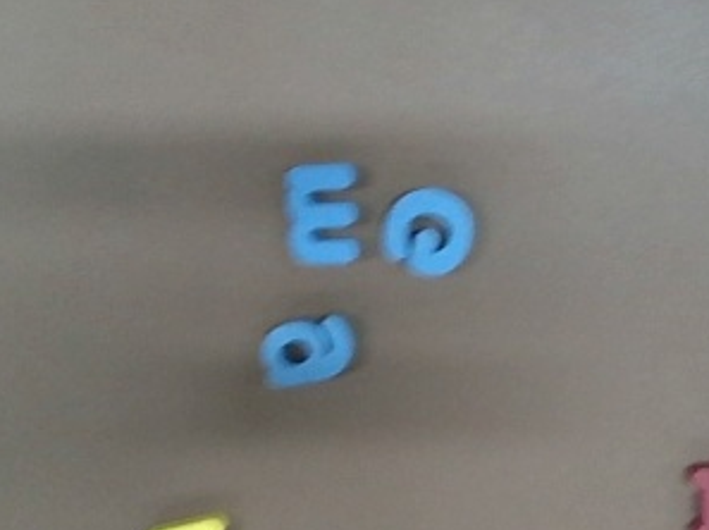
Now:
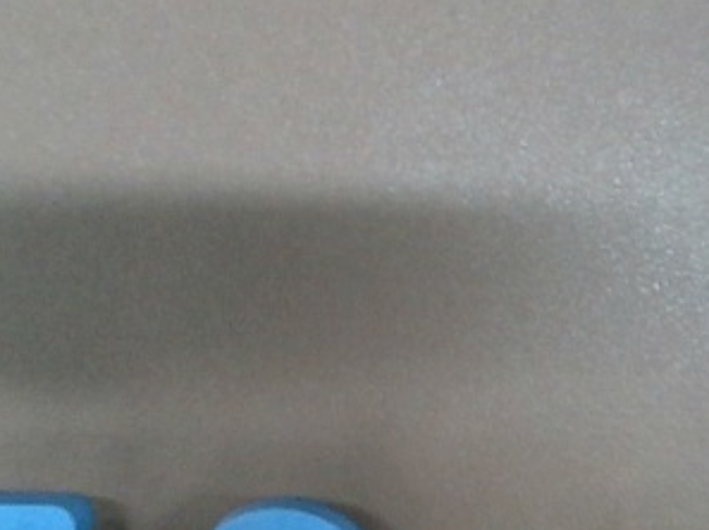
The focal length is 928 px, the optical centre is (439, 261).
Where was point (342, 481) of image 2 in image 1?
[467, 148]
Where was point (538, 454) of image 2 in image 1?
[553, 131]
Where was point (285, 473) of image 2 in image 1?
[441, 146]
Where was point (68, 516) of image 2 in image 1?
[350, 168]
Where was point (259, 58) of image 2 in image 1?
out of view
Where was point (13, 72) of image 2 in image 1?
out of view
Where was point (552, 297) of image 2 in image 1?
[556, 59]
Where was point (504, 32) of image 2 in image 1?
out of view
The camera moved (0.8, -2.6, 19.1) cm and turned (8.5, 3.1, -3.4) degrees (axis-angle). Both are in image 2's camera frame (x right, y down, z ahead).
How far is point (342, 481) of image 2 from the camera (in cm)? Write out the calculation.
Same point in image 1: (467, 148)
Lens distortion: small
Corrected for the turn = (467, 148) rotated by (-8.5, -3.1, 3.4) degrees = (419, 287)
Shift in y = 287 - 481 = -194 px
Pixels from centre = 287 - 261 = 26 px
Depth = (focal length * move down - pixels from centre * move ahead) / shift = (928 * (-2.6) - 26 * 19.1) / (-194) = (-2412.8 - 496.6) / (-194) = -2909.4 / (-194) = 15.0 cm
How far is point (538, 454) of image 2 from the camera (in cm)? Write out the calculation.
Same point in image 1: (553, 131)
Lens distortion: small
Corrected for the turn = (553, 131) rotated by (-8.5, -3.1, 3.4) degrees = (505, 275)
Shift in y = 275 - 454 = -179 px
Pixels from centre = 275 - 261 = 14 px
Depth = (focal length * move down - pixels from centre * move ahead) / shift = (928 * (-2.6) - 14 * 19.1) / (-179) = (-2412.8 - 267.4) / (-179) = -2680.2 / (-179) = 15.0 cm
